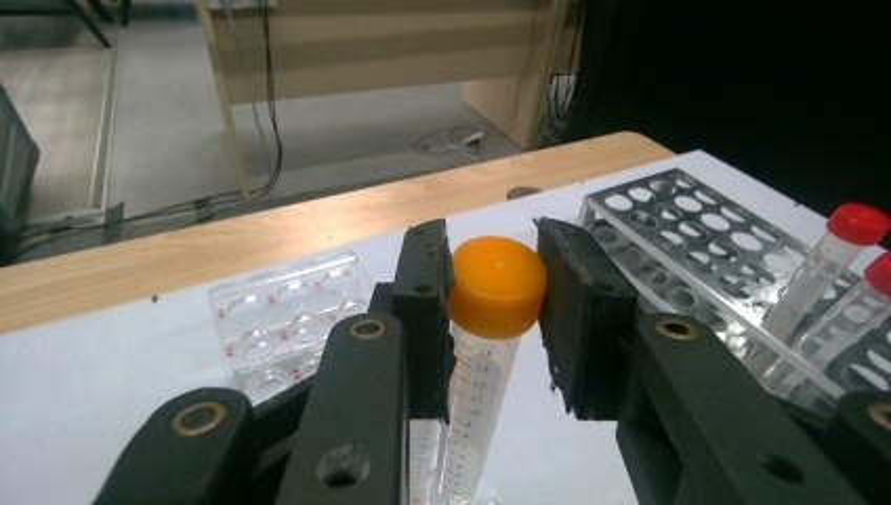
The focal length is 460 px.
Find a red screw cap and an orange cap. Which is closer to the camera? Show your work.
Red screw cap: pixel (858, 224), depth ~ 21.1 cm
Orange cap: pixel (496, 297), depth ~ 9.2 cm
Compare the depths: 9.2 < 21.1
Closer to the camera: orange cap
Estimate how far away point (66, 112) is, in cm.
197.0
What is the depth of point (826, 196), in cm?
93.5
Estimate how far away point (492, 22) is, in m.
1.53
